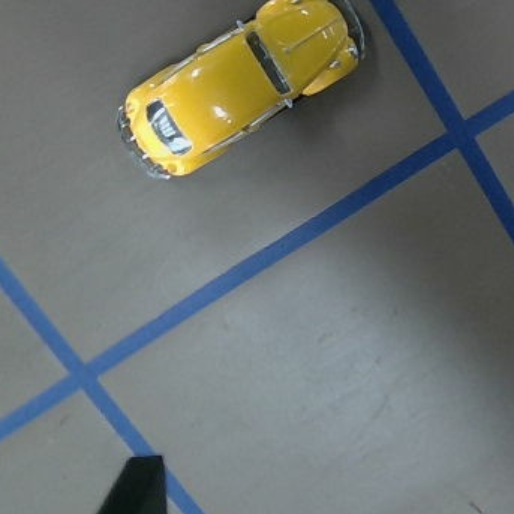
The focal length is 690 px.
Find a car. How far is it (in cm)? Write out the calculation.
Position in the image: (209, 99)
Edge pixels: (215, 39), (268, 120)
Size in the image = √((268 - 215)² + (120 - 39)²) = 97 px
Real size ≈ 4.2 cm
Depth = focal length · real size / size in the image = 690 · 4.2 / 97 = 29.9 cm
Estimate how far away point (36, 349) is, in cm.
37.7
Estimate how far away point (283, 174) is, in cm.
36.0
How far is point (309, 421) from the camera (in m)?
0.394
